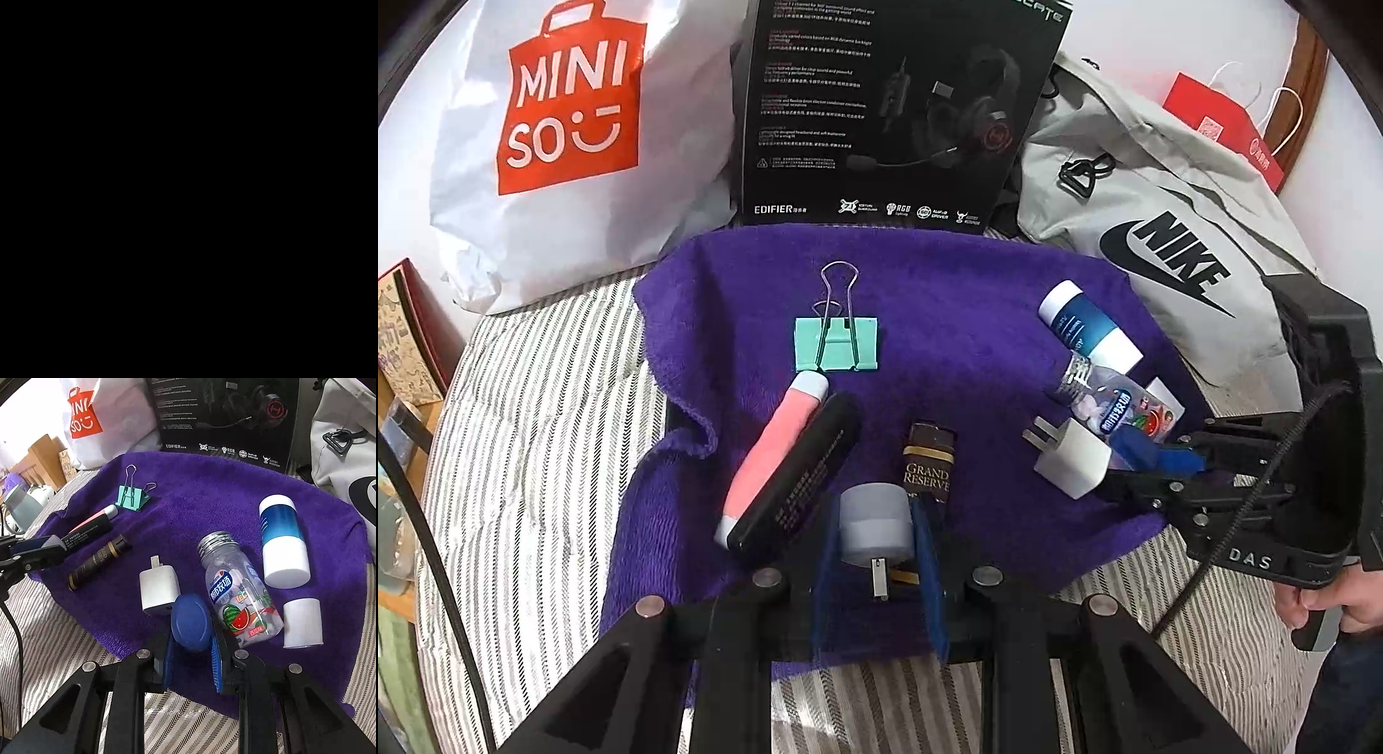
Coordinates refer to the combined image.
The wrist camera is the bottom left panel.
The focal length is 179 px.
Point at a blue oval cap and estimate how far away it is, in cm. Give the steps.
Location: (192, 622)
Endpoints: (186, 593), (197, 652)
Span in the image = √((197 - 186)² + (652 - 593)²) = 60 px
Real span ≈ 3.5 cm
Depth = focal length · real span / span in the image = 179 · 3.5 / 60 = 10.4 cm
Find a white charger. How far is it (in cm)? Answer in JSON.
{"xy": [159, 589], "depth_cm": 11.6}
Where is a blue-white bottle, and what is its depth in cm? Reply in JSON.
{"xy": [283, 540], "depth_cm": 11.3}
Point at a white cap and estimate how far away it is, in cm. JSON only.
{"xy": [303, 622], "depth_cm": 9.4}
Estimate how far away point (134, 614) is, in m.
0.138
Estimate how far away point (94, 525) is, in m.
0.174
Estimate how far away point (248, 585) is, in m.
0.102
